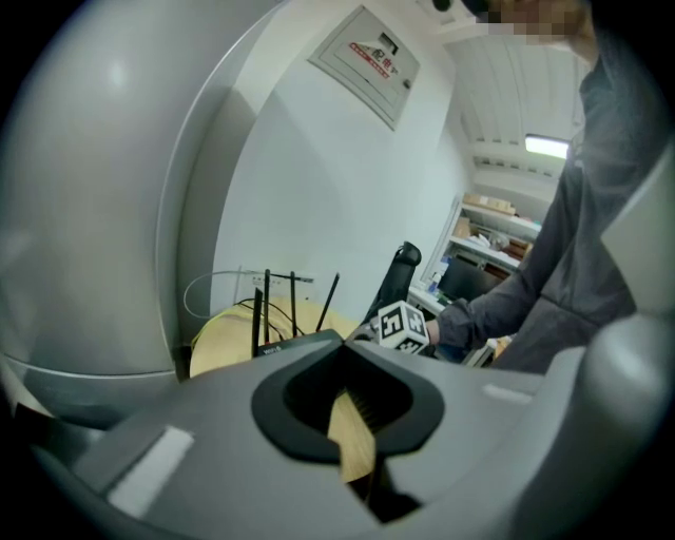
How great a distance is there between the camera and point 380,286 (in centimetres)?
98.4

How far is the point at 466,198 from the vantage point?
1370mm

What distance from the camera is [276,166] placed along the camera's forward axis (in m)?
0.449

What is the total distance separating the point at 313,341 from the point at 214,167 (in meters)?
0.662

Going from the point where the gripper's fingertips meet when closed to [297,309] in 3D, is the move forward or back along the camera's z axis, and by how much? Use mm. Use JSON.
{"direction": "forward", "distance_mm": 482}

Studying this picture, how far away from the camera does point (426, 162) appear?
31.05 inches

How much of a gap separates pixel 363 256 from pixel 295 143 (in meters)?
0.578

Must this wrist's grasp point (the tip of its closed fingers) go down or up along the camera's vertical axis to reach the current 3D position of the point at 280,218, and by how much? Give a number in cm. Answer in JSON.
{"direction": "up", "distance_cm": 23.0}

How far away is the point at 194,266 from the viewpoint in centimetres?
46.5

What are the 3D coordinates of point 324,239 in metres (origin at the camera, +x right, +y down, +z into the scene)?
(-0.070, -0.121, 0.654)

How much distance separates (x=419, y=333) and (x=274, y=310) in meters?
0.462

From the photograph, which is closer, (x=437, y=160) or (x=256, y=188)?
(x=256, y=188)

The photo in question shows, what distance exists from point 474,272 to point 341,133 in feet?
5.074

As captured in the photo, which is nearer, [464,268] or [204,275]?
[204,275]

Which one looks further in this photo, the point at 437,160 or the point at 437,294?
the point at 437,294

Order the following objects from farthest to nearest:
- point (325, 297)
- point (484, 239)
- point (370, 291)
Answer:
point (484, 239) → point (370, 291) → point (325, 297)

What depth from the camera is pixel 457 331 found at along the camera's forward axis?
0.274m

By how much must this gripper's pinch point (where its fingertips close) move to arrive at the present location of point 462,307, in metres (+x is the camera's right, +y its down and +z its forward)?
(0.248, 0.028, 0.173)

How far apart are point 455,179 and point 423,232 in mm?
781

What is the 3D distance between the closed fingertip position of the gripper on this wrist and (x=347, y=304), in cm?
79.1

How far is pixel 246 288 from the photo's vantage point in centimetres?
54.8

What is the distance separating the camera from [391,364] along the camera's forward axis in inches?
2.87

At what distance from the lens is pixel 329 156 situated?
20.50 inches

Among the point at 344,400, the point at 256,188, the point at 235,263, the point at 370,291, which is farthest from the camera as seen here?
the point at 370,291

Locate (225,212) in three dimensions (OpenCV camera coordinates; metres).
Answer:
(-0.367, -0.179, 0.423)

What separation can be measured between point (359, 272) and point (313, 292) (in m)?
0.267

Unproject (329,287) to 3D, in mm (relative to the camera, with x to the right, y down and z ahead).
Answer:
(-56, 91, 767)
